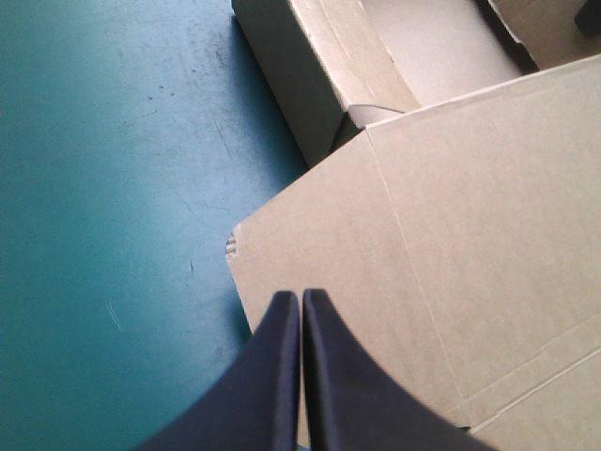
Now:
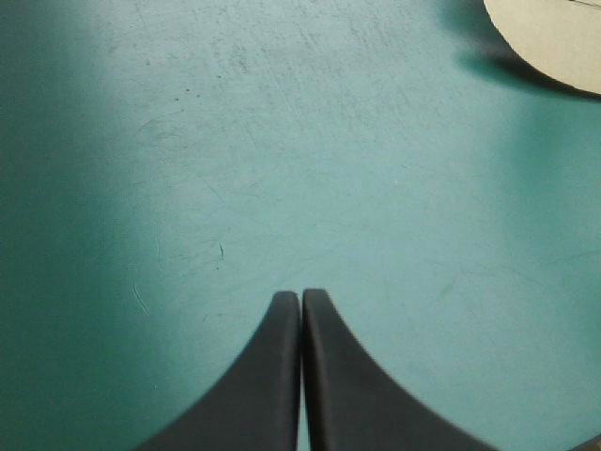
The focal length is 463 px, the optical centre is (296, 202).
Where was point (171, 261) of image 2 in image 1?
[143, 278]
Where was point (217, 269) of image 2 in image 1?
[187, 286]
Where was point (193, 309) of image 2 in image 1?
[164, 326]
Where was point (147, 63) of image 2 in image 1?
[120, 53]
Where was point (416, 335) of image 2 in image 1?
hidden
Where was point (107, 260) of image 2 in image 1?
[83, 276]
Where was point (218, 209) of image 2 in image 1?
[189, 223]
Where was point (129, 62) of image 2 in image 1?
[100, 52]
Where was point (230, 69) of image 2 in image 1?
[206, 63]
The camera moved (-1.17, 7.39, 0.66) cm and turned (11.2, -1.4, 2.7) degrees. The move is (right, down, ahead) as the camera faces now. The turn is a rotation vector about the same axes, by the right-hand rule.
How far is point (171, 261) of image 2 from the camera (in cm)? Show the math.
In image 1: (143, 278)
Lens distortion: small
Without the rotation = (143, 278) rotated by (-11.2, 1.4, -2.7) degrees = (154, 382)
Parallax in y = 382 - 261 = 121 px
Pixels from centre = 382 - 202 = 180 px
Depth = (focal length * move down - pixels from centre * move ahead) / parallax = (463 * 7.39 - 180 * 0.66) / 121 = (3421.57 - 118.8) / 121 = 3302.77 / 121 = 27.3 cm
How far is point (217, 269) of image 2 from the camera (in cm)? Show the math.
In image 1: (187, 286)
Lens distortion: small
Without the rotation = (187, 286) rotated by (-11.2, 1.4, -2.7) degrees = (199, 389)
Parallax in y = 389 - 269 = 120 px
Pixels from centre = 389 - 202 = 187 px
Depth = (focal length * move down - pixels from centre * move ahead) / parallax = (463 * 7.39 - 187 * 0.66) / 120 = (3421.57 - 123.42) / 120 = 3298.15 / 120 = 27.5 cm
